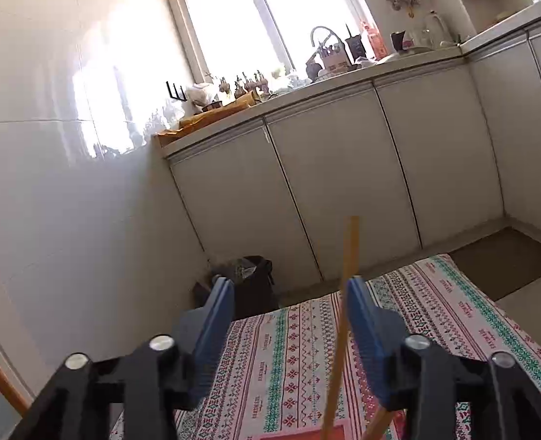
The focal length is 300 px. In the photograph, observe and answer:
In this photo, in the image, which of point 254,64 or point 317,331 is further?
point 254,64

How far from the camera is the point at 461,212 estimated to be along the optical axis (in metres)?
0.98

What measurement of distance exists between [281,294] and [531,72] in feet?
3.82

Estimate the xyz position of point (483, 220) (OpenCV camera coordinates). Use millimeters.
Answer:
(840, 9, 975)

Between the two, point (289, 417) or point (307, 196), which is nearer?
point (289, 417)

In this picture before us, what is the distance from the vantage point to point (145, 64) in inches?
43.18

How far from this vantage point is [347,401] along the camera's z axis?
302 mm

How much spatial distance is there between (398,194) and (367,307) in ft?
3.30

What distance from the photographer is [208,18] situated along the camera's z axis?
1.54 metres

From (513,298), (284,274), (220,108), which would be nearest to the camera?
(513,298)

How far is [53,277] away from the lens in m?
0.47

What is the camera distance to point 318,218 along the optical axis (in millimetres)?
1062

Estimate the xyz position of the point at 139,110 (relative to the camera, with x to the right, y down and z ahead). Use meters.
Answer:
(-0.488, -0.394, 0.977)

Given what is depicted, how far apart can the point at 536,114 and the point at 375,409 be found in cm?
88.1

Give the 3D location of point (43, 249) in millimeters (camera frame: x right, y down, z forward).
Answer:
(-451, 60, 466)

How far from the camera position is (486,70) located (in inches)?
28.79

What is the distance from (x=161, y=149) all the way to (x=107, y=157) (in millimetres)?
324

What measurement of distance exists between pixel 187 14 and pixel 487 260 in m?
2.09

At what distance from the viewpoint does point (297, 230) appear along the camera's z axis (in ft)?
3.56

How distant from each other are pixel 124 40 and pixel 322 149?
0.91 m

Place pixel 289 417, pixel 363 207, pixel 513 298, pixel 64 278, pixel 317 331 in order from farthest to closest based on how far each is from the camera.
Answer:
pixel 363 207 → pixel 513 298 → pixel 64 278 → pixel 317 331 → pixel 289 417

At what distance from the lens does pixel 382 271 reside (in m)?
1.09

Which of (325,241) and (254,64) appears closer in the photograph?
(325,241)
